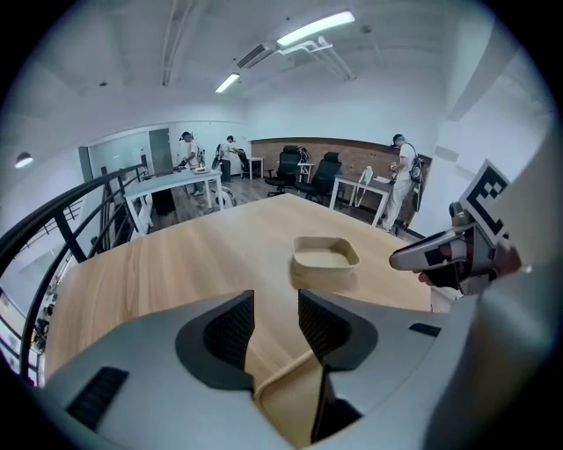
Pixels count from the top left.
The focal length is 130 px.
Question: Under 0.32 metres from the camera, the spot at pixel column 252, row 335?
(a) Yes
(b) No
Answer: (a) Yes

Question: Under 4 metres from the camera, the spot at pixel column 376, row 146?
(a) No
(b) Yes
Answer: (b) Yes

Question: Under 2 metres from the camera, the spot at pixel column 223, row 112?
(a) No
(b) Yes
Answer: (a) No

